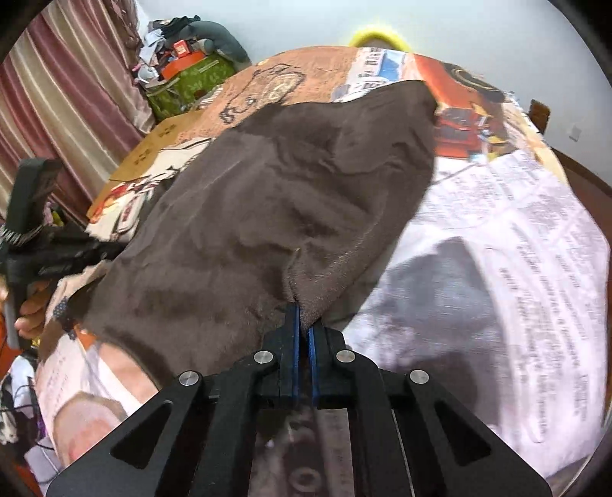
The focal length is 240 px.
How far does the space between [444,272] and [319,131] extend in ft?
0.549

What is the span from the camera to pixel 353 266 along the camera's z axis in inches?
4.98

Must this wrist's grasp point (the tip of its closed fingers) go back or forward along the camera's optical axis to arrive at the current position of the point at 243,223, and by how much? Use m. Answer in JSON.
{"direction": "forward", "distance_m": 0.033}

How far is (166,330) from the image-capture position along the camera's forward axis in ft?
0.442

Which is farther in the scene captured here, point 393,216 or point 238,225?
point 238,225

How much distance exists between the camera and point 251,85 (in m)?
0.491

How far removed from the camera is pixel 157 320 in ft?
0.456

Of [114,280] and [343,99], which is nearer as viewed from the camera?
[114,280]

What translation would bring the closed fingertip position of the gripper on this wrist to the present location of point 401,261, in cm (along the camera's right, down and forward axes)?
(5.9, -3.2, 0.2)

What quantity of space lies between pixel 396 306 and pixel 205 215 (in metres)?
0.148

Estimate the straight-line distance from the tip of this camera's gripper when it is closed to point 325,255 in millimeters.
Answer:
39

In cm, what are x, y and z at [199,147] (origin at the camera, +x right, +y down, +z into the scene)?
(-22.1, -23.3, 45.0)

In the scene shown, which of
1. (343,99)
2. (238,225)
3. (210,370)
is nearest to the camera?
(210,370)

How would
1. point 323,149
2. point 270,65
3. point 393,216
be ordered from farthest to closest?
1. point 270,65
2. point 323,149
3. point 393,216

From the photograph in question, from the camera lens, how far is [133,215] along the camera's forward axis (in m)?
0.258

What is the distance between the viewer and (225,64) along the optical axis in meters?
1.166

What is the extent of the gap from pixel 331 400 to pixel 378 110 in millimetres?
220

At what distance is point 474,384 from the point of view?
0.084 m

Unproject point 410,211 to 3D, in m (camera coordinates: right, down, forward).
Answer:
(0.074, -0.028, 0.146)

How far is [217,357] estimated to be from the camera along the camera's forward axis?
0.120 m

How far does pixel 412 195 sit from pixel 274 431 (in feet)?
0.573

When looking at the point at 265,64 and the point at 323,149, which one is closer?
the point at 323,149

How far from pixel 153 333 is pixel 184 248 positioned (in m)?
0.067

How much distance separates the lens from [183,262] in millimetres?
156

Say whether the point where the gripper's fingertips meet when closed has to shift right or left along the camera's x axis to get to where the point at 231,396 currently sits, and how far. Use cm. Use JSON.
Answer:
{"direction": "left", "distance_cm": 2.1}

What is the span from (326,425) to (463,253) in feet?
0.407

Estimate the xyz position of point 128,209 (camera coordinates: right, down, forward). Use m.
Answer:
(-0.248, -0.064, 0.274)
